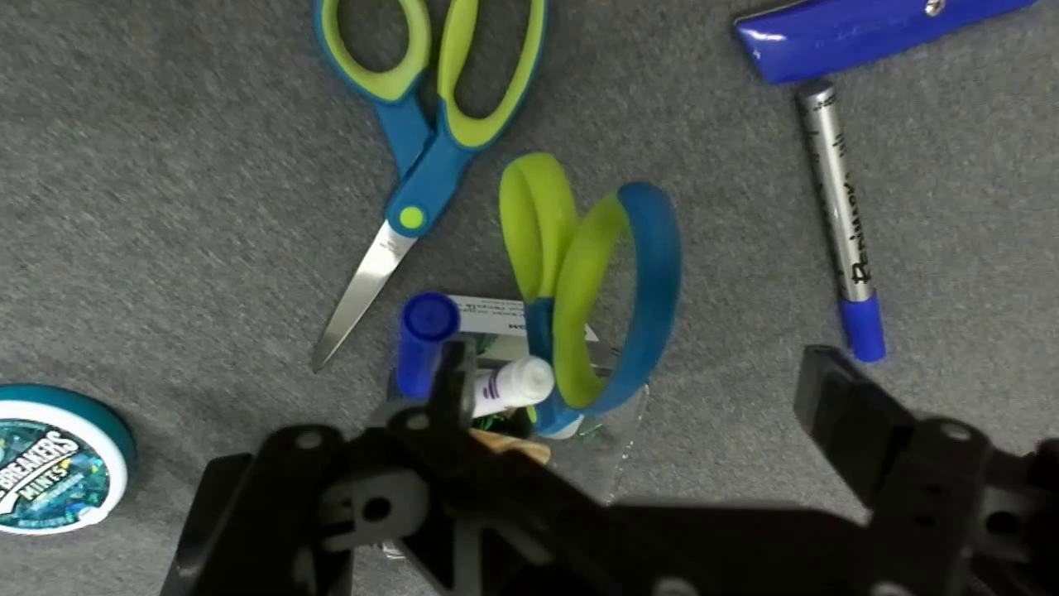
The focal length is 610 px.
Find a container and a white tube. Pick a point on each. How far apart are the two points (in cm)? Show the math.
Container: pixel (610, 456), depth: about 35.9 cm
White tube: pixel (512, 387), depth: about 19.6 cm
Difference across the image: about 8.4 cm
Depth difference = 35.9 - 19.6 = 16.3 cm
Total distance = sqrt(difference across the image^2 + depth difference^2) = sqrt(8.4^2 + 16.3^2) = 18.3 cm
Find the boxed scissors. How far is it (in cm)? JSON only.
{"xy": [658, 289], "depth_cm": 13.3}
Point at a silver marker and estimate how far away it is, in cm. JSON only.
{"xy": [836, 182], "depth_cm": 28.9}
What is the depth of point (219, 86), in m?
0.233
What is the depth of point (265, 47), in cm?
22.9
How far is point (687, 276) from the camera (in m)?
0.313
